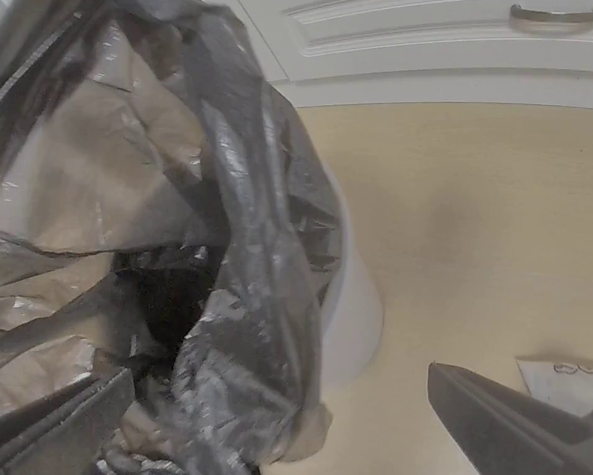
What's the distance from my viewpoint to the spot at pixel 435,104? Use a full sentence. The spot at pixel 435,104 has a depth from the camera of 47.3 cm.
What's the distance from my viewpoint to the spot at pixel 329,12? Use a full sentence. The spot at pixel 329,12 has a depth from the camera of 36.7 cm.
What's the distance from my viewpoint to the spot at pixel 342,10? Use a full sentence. The spot at pixel 342,10 has a depth from the camera of 35.9 cm.
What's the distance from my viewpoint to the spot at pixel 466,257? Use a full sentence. The spot at pixel 466,257 has a depth from the camera of 37.2 cm.
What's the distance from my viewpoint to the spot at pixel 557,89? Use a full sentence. The spot at pixel 557,89 has a depth from the camera of 34.7 cm.
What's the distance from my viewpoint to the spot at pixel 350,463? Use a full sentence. The spot at pixel 350,463 has a depth from the camera of 33.0 cm.
